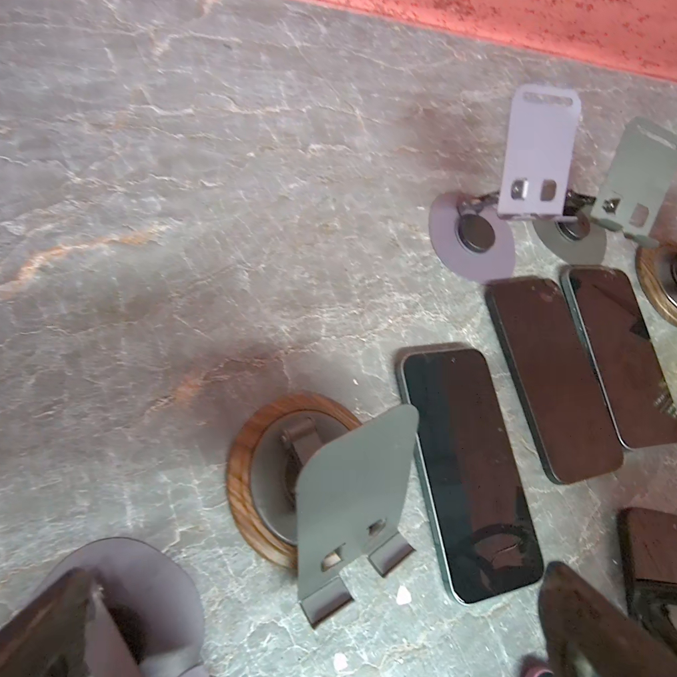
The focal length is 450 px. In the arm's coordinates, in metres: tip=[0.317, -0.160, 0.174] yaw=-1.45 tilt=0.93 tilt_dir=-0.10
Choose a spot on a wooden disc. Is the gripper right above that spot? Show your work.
Wooden disc: at (274, 549)
Spot straight below the gripper: (221, 570)
Error right in the image ≈ 0.026 m
Error up in the image ≈ 0.010 m
Image right, in the arm's axes = (cos(yaw), sin(yaw)) = (cos(-1.45), sin(-1.45)) = (0.121, -0.993)
Image up, in the arm's axes = (-sin(yaw), cos(yaw)) = (0.993, 0.121)
Move = error right * image right + error up * image up = 0.026 * (0.121, -0.993) + 0.010 * (0.993, 0.121) = (0.013, -0.025) m
Target = tip + move = (0.317, -0.160) + (0.013, -0.025) = (0.330, -0.185) m
Length of the move = sqrt(0.013^2 + (-0.025)^2) = 0.028 m
Lined up (within 0.02 m)? 0.028 >= 0.02, so no
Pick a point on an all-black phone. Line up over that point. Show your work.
All-black phone: at (474, 493)
Spot straight below the gripper: (221, 570)
Error right in the image ≈ 0.157 m
Error up in the image ≈ 0.039 m
Image right, in the arm's axes = (cos(yaw), sin(yaw)) = (cos(-1.45), sin(-1.45)) = (0.121, -0.993)
Image up, in the arm's axes = (-sin(yaw), cos(yaw)) = (0.993, 0.121)
Move = error right * image right + error up * image up = 0.157 * (0.121, -0.993) + 0.039 * (0.993, 0.121) = (0.058, -0.151) m
Target = tip + move = (0.317, -0.160) + (0.058, -0.151) = (0.375, -0.311) m
Length of the move = sqrt(0.058^2 + (-0.151)^2) = 0.162 m
Lined up before the move (within 0.02 m)? 0.162 >= 0.02, so no
